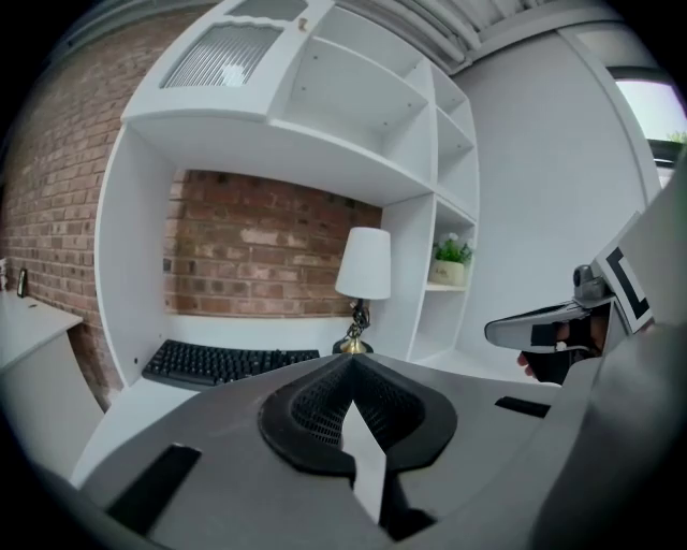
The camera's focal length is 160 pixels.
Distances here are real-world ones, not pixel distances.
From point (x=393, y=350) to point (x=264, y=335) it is 40.7 cm.
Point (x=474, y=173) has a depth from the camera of 48.0 cm.
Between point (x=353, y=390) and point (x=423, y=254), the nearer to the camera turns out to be point (x=353, y=390).
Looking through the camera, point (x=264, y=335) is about 46.2 cm away.
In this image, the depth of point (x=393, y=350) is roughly 47.1 cm.
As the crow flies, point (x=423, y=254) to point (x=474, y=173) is 45.5 cm.
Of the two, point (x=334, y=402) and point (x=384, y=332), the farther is point (x=384, y=332).
